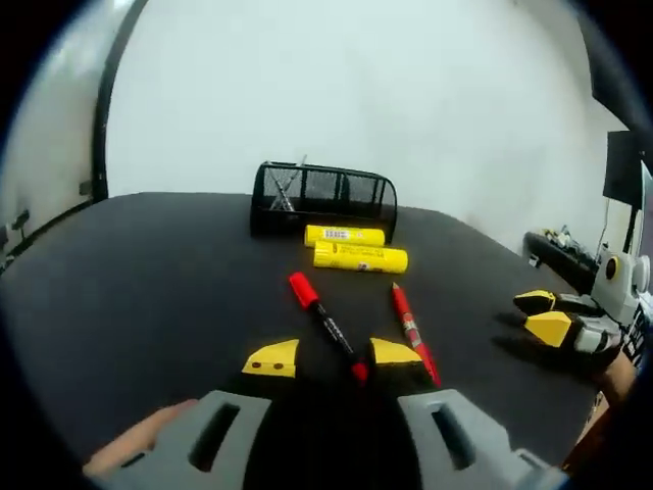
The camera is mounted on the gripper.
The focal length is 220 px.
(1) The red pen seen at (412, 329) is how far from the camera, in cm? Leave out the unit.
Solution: 15.9
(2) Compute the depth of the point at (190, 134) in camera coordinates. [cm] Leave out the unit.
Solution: 44.6
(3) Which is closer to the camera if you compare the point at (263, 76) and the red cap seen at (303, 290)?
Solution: red cap seen at (303, 290)
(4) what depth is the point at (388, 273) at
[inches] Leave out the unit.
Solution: 10.0
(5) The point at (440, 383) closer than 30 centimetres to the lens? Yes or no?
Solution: yes
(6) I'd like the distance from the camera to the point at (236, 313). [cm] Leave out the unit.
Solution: 15.8
